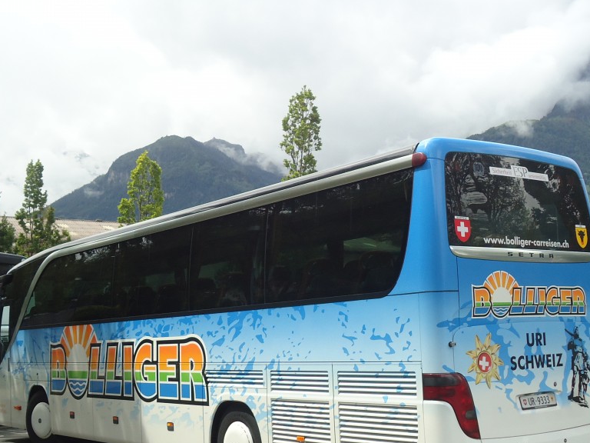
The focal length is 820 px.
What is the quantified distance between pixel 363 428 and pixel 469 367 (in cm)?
118

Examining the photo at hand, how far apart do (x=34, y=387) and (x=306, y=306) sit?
7.27 meters

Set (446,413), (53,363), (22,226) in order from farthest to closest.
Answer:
(22,226)
(53,363)
(446,413)

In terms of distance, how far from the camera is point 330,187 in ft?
27.4

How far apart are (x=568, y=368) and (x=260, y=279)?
333 centimetres

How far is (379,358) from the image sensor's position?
7.46 metres

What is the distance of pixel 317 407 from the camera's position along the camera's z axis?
318 inches

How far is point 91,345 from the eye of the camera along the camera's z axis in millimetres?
12131

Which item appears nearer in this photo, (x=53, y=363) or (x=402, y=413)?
(x=402, y=413)

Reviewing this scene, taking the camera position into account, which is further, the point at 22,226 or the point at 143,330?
the point at 22,226

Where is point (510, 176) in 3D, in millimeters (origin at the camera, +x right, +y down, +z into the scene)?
(2066, -428, 7916)

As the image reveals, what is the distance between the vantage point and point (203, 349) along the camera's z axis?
982 cm

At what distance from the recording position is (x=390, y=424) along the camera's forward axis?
7.29 metres

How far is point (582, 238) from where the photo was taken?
8378 millimetres

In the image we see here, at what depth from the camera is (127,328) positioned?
1132 centimetres

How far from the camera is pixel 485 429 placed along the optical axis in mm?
7075

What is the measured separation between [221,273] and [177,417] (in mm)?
2054

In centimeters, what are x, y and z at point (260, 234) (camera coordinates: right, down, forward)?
(-38, 15, 918)

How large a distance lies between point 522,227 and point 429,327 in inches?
60.4

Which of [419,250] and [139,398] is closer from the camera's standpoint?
[419,250]

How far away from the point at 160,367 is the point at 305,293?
3150mm

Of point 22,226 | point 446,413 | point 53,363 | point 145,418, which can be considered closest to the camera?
point 446,413

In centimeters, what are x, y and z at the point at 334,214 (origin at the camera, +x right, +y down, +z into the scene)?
(40, -6, 823)
